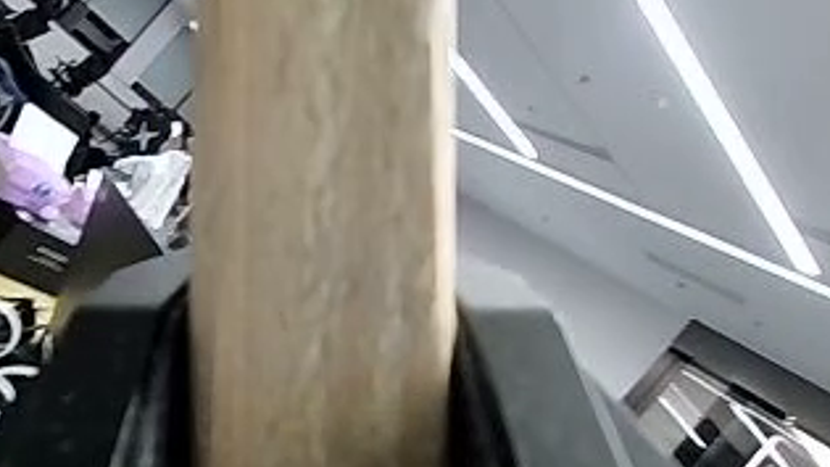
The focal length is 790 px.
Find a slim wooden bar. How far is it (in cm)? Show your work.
Location: (325, 186)
Endpoints: (198, 242), (454, 242)
Size in the image = 454 - 198 = 256 px
Actual size ≈ 2.3 cm
Depth = focal length · actual size / size in the image = 790 · 2.3 / 256 = 7.1 cm
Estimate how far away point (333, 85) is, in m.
0.070
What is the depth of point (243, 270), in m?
0.069
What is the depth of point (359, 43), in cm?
7.1
